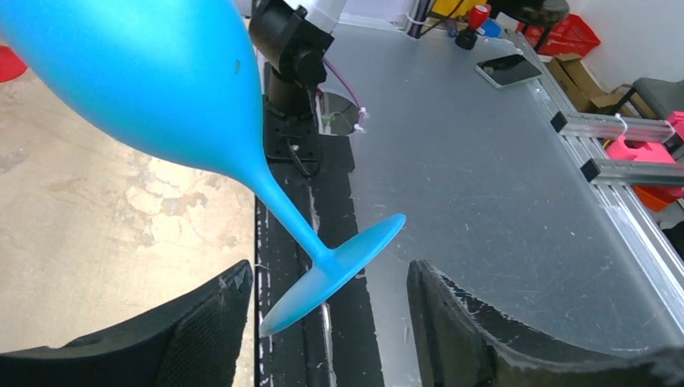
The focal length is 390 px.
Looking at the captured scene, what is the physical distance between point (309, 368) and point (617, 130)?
687 millimetres

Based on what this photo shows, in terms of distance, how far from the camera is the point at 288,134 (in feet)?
1.66

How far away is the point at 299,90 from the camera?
48.7 cm

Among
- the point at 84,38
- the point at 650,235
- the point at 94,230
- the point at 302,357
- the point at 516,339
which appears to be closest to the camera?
the point at 516,339

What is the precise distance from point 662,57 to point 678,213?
0.91m

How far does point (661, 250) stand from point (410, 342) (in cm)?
44.0

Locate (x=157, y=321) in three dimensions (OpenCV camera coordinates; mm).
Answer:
(-41, 29, 87)

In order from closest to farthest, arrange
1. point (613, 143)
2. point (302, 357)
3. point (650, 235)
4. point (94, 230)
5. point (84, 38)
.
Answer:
point (84, 38) → point (302, 357) → point (94, 230) → point (650, 235) → point (613, 143)

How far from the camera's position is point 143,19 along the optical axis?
0.420ft

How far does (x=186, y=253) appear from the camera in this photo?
395mm

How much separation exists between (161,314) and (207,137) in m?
0.07

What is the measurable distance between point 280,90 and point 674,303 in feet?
1.91

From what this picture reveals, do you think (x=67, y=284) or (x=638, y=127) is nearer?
(x=67, y=284)

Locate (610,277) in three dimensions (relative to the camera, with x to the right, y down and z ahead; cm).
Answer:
(35.2, 11.0, 49.2)

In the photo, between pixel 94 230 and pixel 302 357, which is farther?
pixel 94 230

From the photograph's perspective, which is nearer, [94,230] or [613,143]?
[94,230]

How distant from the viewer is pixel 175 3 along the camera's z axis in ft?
0.43

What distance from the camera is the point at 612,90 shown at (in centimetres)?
237.6

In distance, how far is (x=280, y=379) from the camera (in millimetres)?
338

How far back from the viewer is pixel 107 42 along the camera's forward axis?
12.8 cm

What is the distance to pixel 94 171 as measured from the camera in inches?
16.90

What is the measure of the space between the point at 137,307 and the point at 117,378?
333 mm

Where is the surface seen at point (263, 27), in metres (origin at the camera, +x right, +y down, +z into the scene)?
(-0.086, -0.182, 0.436)
